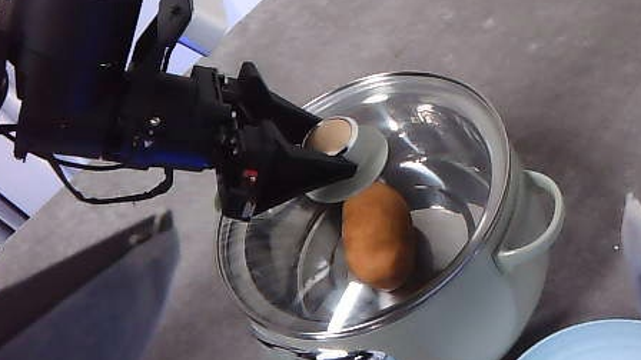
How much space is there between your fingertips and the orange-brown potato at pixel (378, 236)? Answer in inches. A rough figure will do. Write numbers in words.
Fourteen inches
